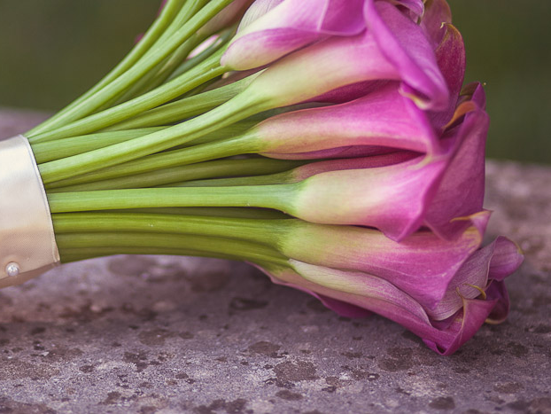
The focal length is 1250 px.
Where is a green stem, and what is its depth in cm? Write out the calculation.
Position in the image: (174, 198)
Endpoints: (47, 199), (291, 196)
Apparent size = √((291 - 47)² + (199 - 196)²) = 244 px
Physical size ≈ 9.5 cm
Distance from the camera = focal length × physical size / apparent size = 1250 × 9.5 / 244 = 48.7 cm
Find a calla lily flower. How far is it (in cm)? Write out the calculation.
Position in the image: (404, 308)
Endpoints: (273, 281), (507, 297)
Apparent size = √((507 - 273)² + (297 - 281)²) = 235 px
Physical size ≈ 8.9 cm
Distance from the camera = focal length × physical size / apparent size = 1250 × 8.9 / 235 = 47.3 cm
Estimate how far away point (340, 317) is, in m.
0.521
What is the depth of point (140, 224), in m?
0.493
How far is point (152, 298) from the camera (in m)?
0.549
